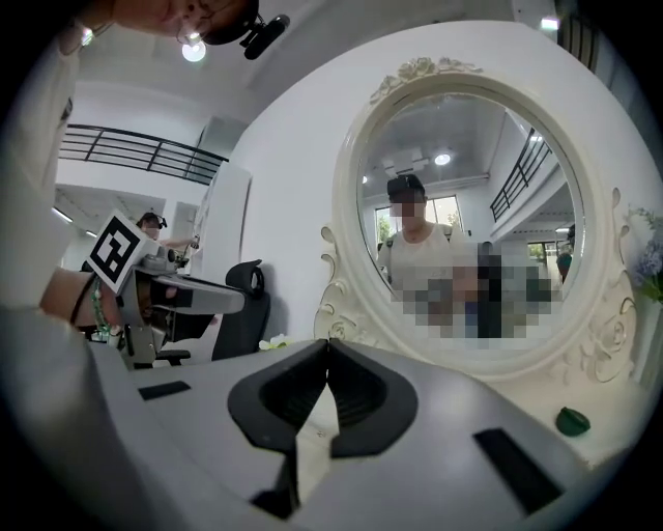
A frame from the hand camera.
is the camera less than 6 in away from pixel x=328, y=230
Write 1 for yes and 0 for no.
0
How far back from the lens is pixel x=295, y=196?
Roughly 25.2 in.
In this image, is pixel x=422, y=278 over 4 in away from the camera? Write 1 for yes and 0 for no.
1
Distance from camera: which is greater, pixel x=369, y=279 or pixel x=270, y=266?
Pixel x=270, y=266.
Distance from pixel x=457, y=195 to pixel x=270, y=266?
Roughly 28.6 in.
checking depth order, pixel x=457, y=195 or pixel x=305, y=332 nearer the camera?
Pixel x=457, y=195.
